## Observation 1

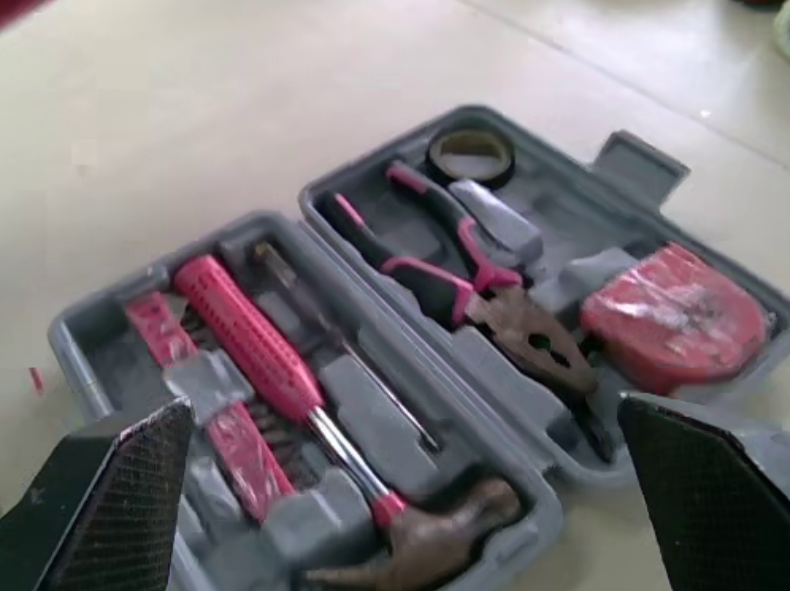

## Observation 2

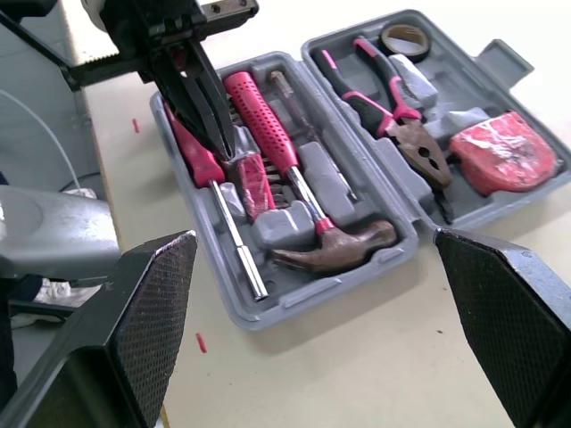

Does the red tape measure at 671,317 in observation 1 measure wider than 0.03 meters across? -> Yes.
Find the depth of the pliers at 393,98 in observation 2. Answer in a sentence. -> Relative to the camera, the pliers at 393,98 in observation 2 sits at a depth of 0.265 meters.
